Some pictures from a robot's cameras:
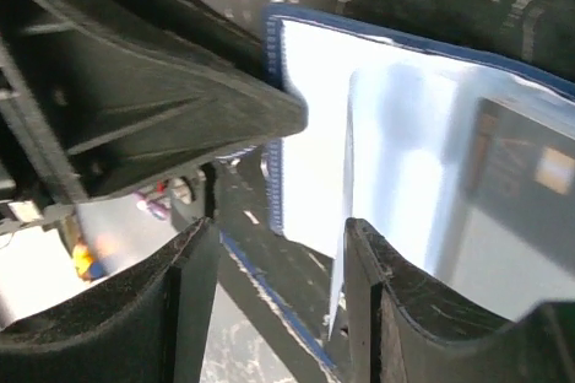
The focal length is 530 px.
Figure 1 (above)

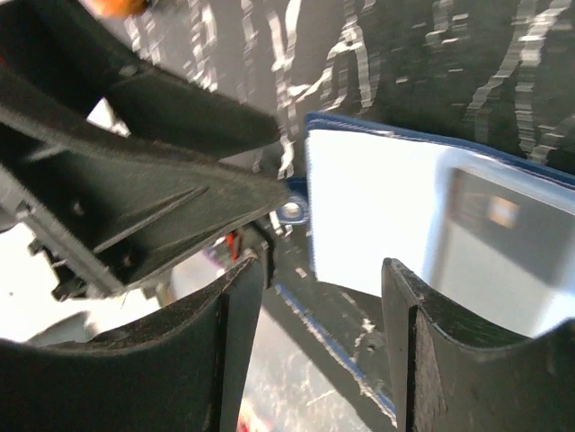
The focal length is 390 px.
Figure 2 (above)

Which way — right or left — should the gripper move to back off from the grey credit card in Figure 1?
left
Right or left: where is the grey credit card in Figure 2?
right
